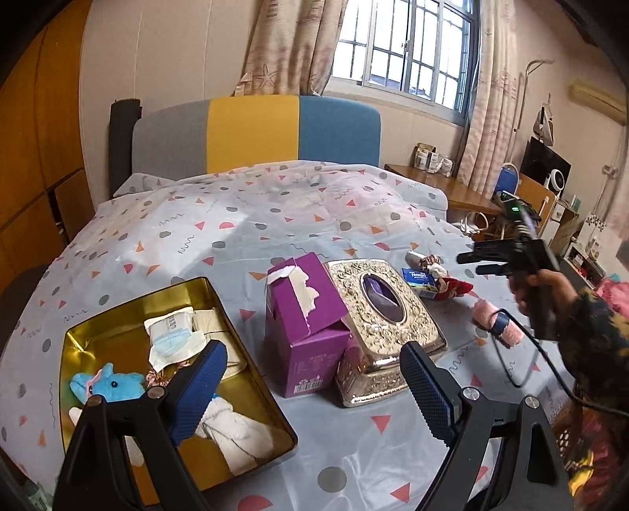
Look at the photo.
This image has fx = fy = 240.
(1) Give me the range from the camera to the spot at column 341, row 444.
Solution: 0.222m
(2) depth of the spot at column 357, row 73
Solution: 1.007m
(3) How far is the spot at column 204, row 90 to the spot at column 259, row 280?
Solution: 1.075m
(4) what depth is the spot at column 259, row 280 at
Solution: 0.425m
